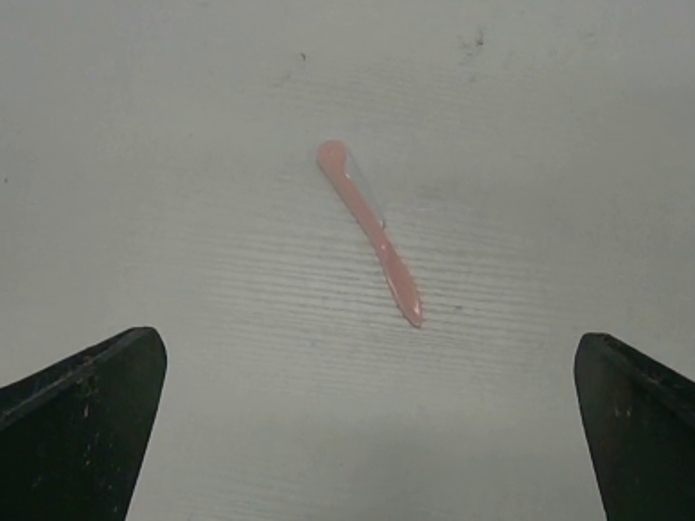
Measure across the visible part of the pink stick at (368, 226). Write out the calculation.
Real size ≈ 10.7 cm
Edges: (325, 142), (419, 326)
Apparent size = √((419 - 325)² + (326 - 142)²) = 207 px
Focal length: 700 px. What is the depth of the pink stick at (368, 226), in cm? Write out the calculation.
Distance from the camera = focal length × real size / apparent size = 700 × 10.7 / 207 = 36.2 cm
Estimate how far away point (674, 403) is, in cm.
10.1
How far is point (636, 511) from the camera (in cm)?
11.4
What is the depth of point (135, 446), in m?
0.135
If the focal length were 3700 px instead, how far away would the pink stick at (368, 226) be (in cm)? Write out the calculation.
Distance from the camera = focal length × real size / apparent size = 3700 × 10.7 / 207 = 191.3 cm
